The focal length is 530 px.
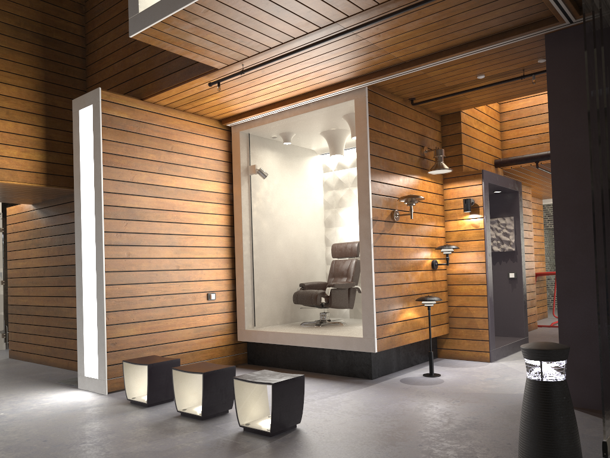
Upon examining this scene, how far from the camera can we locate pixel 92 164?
542 cm

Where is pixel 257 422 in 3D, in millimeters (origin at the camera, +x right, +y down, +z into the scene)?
(-354, 1249, 3948)

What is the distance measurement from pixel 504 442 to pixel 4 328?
840 cm

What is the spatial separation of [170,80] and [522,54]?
3398 millimetres

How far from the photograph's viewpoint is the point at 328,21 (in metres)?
4.03

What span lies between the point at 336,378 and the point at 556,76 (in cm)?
353

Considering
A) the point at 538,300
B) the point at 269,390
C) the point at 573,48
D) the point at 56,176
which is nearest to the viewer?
the point at 573,48

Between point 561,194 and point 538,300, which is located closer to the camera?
point 561,194

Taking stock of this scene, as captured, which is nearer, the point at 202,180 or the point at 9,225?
the point at 202,180

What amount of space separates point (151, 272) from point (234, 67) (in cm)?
231

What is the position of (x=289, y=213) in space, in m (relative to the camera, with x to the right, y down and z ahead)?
(-0.22, -0.57, 7.20)

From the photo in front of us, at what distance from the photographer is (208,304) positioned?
6283 millimetres

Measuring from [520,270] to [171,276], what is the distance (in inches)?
185

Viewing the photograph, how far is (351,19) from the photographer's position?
4022 mm

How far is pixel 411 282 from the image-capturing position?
5927mm

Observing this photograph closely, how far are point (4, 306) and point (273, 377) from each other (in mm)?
7795

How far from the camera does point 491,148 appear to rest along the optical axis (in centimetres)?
727

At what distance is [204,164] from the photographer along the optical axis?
20.8 feet

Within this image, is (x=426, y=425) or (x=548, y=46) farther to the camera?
(x=548, y=46)

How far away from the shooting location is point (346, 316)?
755 cm

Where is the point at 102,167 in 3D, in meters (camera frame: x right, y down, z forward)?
(-2.04, -0.88, 5.32)

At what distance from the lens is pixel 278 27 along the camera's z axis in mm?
4102

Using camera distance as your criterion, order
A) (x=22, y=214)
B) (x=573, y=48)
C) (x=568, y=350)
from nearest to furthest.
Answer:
(x=568, y=350) → (x=573, y=48) → (x=22, y=214)
